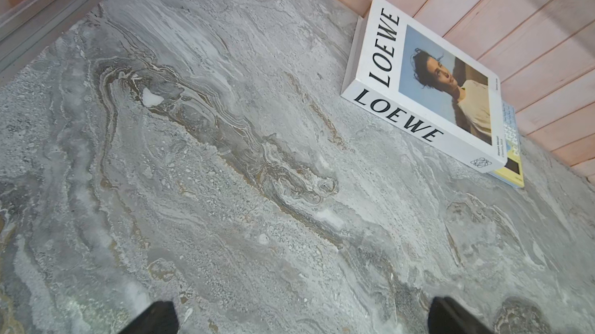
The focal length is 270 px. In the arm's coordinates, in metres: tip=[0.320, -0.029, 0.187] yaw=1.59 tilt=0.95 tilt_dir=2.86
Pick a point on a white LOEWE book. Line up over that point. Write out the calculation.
White LOEWE book: at (411, 79)
Where the gripper would land: (229, 293)
Error right in the picture ≈ 0.221 m
Error up in the picture ≈ 0.255 m
Picture right, in the arm's axes = (cos(yaw), sin(yaw)) = (cos(1.59), sin(1.59)) = (-0.019, 1.000)
Picture up, in the arm's axes = (-sin(yaw), cos(yaw)) = (-1.000, -0.019)
Move = error right * picture right + error up * picture up = 0.221 * (-0.019, 1.000) + 0.255 * (-1.000, -0.019) = (-0.259, 0.216) m
Goal = tip + move = (0.320, -0.029) + (-0.259, 0.216) = (0.061, 0.187) m
Length of the move = sqrt((-0.259)^2 + 0.216^2) = 0.337 m
Lined up already (within 0.02 m)? 0.337 >= 0.02, so no
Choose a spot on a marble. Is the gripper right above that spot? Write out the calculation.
Marble: at (171, 165)
Where the gripper would land: (229, 293)
Error right in the picture ≈ -0.066 m
Error up in the picture ≈ 0.106 m
Picture right, in the arm's axes = (cos(yaw), sin(yaw)) = (cos(1.59), sin(1.59)) = (-0.019, 1.000)
Picture up, in the arm's axes = (-sin(yaw), cos(yaw)) = (-1.000, -0.019)
Move = error right * picture right + error up * picture up = -0.066 * (-0.019, 1.000) + 0.106 * (-1.000, -0.019) = (-0.105, -0.068) m
Goal = tip + move = (0.320, -0.029) + (-0.105, -0.068) = (0.215, -0.097) m
Length of the move = sqrt((-0.105)^2 + (-0.068)^2) = 0.125 m
Lined up (within 0.02 m)? 0.125 >= 0.02, so no
